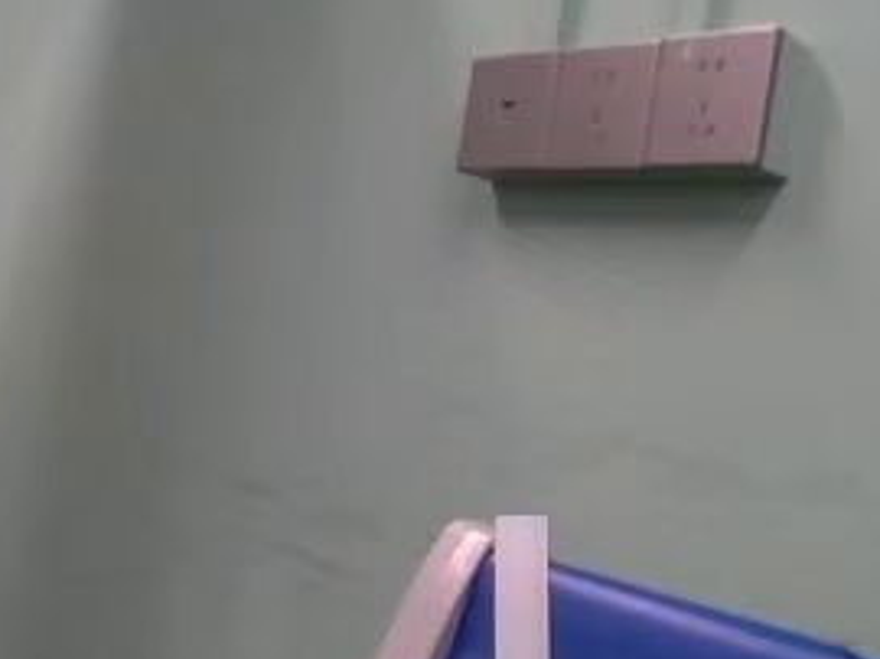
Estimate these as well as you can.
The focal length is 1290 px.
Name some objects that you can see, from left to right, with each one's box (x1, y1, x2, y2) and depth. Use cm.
wall power socket: [460, 52, 561, 176]; 93.6 cm
wall power socket: [544, 42, 662, 173]; 87.1 cm
wall power socket: [645, 26, 782, 176]; 80.7 cm

